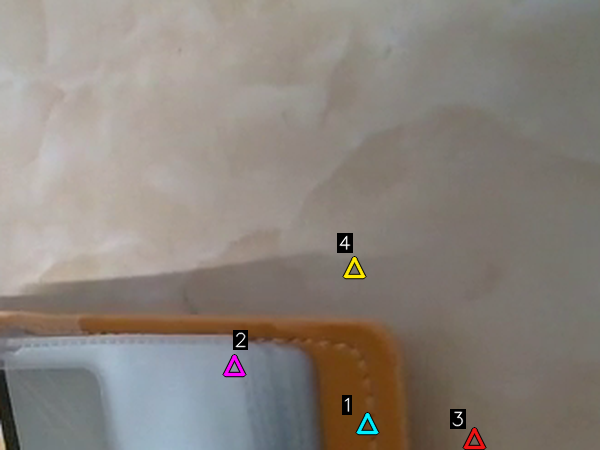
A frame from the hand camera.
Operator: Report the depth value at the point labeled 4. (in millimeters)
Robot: 108
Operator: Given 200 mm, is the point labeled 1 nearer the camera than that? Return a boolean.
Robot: True
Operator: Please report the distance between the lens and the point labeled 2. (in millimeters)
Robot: 106
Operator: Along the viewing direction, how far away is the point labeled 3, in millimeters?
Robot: 103
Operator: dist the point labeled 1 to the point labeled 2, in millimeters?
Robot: 21
